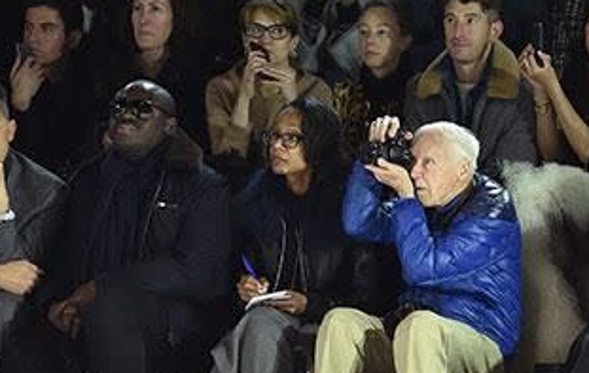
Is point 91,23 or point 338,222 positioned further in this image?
point 91,23

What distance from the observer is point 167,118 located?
14654 mm

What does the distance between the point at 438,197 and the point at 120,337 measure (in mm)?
907

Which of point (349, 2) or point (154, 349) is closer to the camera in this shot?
point (154, 349)

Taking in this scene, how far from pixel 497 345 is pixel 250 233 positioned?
1.26 meters

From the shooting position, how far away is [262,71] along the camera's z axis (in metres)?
16.1

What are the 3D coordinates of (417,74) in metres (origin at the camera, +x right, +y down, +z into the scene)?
(0.37, -0.34, 15.87)

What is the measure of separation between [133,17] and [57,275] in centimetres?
211

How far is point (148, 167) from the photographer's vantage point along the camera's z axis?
574 inches

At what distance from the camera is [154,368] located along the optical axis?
14301 mm

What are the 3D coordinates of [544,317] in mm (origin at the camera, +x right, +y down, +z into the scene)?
(668, 349, 14117)

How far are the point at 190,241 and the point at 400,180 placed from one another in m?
0.96

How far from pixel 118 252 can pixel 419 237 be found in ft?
4.79

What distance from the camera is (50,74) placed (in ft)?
56.3

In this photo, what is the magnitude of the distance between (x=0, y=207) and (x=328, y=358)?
1.60 meters

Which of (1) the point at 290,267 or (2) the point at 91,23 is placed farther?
(2) the point at 91,23

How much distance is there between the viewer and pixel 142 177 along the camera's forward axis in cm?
1457

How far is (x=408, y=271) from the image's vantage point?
13.4m

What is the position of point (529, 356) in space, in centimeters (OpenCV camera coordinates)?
(63, 46, 1414)

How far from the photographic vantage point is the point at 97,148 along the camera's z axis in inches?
628

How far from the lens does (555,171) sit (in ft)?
47.0
